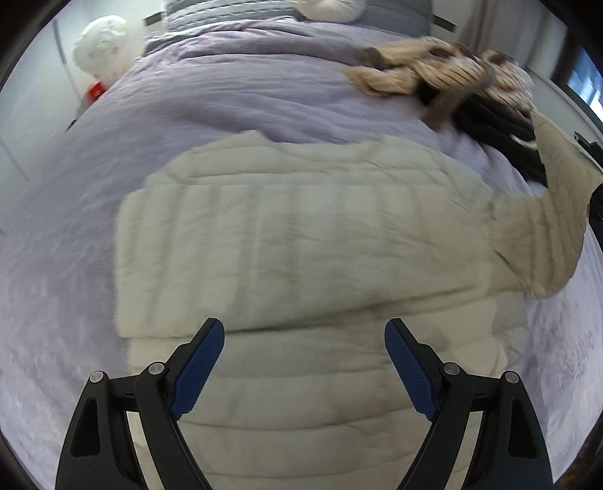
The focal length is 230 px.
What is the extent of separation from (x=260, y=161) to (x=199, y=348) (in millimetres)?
256

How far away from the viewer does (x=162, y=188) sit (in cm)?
23.9

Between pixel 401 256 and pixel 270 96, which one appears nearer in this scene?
pixel 401 256

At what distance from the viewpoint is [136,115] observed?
41.4 centimetres

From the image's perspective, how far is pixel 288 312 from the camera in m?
0.190

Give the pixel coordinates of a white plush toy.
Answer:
(100,49)

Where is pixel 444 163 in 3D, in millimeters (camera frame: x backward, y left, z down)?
(-289, -218, -145)

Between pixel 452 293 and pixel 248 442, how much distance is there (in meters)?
0.233

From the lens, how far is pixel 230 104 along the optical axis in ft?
1.251

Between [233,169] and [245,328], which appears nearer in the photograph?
[245,328]

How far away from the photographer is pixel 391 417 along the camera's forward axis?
0.150 metres

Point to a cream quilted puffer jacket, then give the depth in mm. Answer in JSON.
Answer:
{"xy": [302, 241], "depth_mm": 214}

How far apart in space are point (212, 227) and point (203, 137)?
0.241 metres

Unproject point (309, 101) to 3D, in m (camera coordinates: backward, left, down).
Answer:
(-0.419, -0.016, -0.334)

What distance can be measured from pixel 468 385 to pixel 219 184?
0.285 metres

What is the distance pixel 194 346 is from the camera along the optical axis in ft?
0.278

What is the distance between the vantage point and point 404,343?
0.088m

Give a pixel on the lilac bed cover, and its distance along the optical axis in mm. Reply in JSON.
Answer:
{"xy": [196, 112], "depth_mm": 379}

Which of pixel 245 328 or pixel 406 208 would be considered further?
pixel 406 208

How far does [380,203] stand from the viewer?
23.7 centimetres
